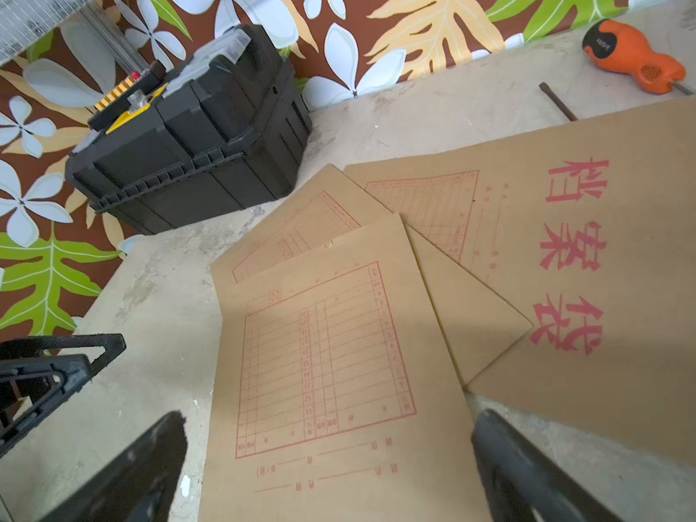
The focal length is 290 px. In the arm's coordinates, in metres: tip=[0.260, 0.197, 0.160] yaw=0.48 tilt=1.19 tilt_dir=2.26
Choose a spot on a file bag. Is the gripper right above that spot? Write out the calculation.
File bag: at (327, 353)
Spot straight below the gripper: (425, 473)
Offset right in the image: about -0.073 m
Offset up in the image: about 0.089 m
Image right, in the arm's axes = (cos(yaw), sin(yaw)) = (cos(0.48), sin(0.48)) = (0.887, 0.462)
Image up, in the arm's axes = (-sin(yaw), cos(yaw)) = (-0.462, 0.887)
Move = offset right * image right + offset up * image up = -0.073 * (0.887, 0.462) + 0.089 * (-0.462, 0.887) = (-0.106, 0.045) m
Target = tip + move = (0.260, 0.197) + (-0.106, 0.045) = (0.154, 0.242) m
Distance to move = sqrt((-0.106)^2 + 0.045^2) = 0.115 m
Lined up (within 0.02 m)? 0.115 >= 0.02, so no
